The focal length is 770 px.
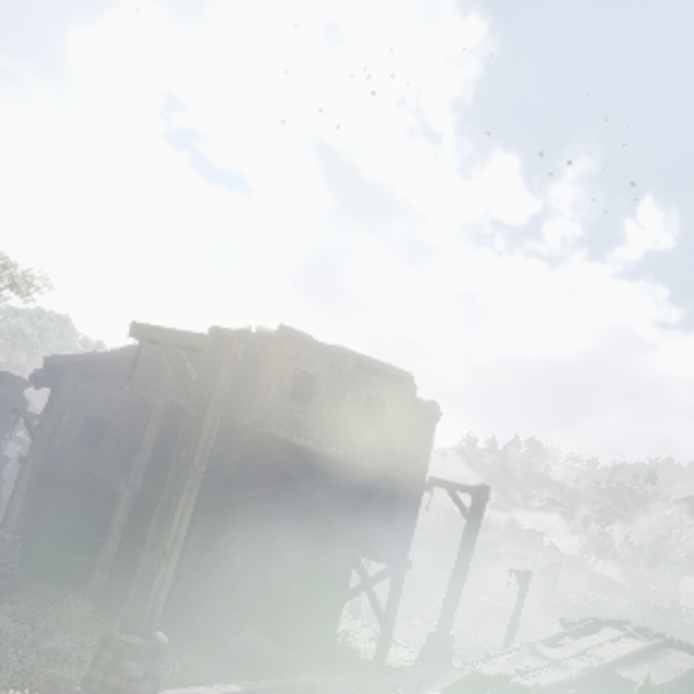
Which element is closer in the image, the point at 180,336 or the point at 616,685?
the point at 180,336

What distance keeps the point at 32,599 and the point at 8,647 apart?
5121 mm

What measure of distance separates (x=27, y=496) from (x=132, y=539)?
5.63m

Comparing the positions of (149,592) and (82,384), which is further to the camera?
(82,384)

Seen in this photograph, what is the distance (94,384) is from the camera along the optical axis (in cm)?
2537

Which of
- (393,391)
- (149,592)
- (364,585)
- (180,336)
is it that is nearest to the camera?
(149,592)

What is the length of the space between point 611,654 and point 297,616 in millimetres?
12445

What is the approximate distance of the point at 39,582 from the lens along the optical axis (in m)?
23.2

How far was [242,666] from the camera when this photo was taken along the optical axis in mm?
20072

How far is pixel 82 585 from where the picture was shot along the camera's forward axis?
26.1 m

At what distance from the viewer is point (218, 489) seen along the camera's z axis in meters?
23.1

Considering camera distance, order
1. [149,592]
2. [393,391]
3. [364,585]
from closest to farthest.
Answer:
[149,592] → [393,391] → [364,585]

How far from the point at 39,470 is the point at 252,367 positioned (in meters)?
7.38

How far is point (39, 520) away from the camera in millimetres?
26285

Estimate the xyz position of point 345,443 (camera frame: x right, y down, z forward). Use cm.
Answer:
(2, 311, 2321)

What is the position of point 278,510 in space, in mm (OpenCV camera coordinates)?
(-2142, 5421, 24331)

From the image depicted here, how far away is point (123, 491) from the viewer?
2295 centimetres

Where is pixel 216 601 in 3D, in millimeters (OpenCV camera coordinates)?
(-4021, 8022, 23118)

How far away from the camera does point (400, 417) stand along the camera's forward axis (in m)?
24.0

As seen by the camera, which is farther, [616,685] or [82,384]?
[616,685]

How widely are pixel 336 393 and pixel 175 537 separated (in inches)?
586

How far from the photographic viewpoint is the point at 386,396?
23.8 meters

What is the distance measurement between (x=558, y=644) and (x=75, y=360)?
69.8 ft
